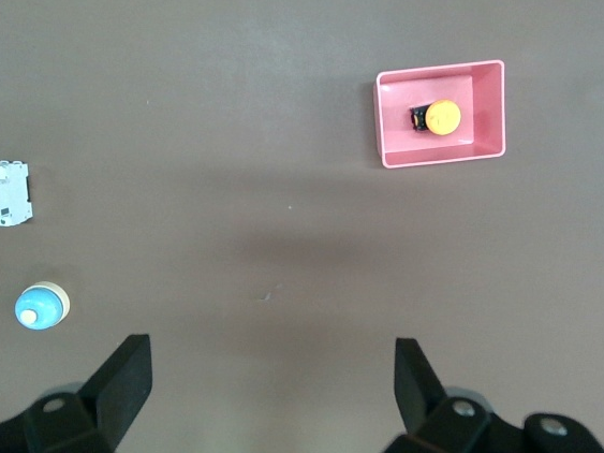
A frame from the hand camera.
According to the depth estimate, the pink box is 52.9 centimeters from the camera.
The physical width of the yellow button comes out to 3.9 centimeters.
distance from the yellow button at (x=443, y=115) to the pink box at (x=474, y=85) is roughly 10.4 centimeters
